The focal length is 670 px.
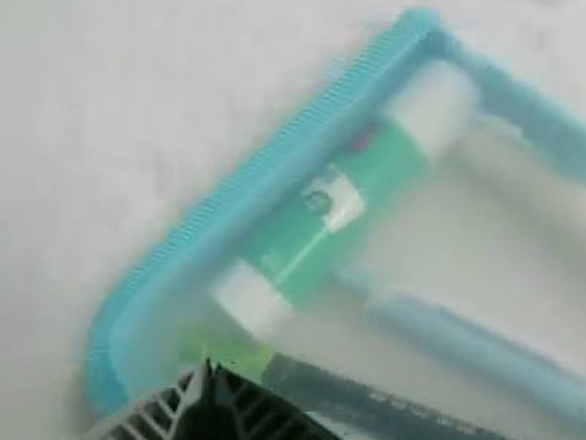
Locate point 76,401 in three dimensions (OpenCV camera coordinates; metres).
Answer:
(-0.062, 0.052, 0.187)

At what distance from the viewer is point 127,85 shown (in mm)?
224

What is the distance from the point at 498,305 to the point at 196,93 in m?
0.113

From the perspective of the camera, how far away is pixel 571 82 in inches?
7.74

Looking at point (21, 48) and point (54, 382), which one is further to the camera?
point (21, 48)

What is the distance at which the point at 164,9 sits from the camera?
232 millimetres

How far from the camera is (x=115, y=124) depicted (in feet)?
0.718

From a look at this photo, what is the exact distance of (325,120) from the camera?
8.04 inches

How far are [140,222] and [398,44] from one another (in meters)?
0.095

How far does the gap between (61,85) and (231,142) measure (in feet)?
0.220

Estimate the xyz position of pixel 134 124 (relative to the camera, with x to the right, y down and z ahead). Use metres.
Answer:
(-0.051, -0.031, 0.218)

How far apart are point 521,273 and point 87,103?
0.146 m

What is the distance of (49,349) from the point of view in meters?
0.194

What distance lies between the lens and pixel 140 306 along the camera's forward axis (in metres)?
0.194

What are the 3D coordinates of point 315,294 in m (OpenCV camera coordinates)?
(0.006, 0.021, 0.191)

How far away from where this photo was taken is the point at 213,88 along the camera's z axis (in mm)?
217

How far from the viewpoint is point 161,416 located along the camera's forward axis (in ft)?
0.373

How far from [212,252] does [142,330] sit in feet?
0.099

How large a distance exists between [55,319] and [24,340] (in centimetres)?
1.1
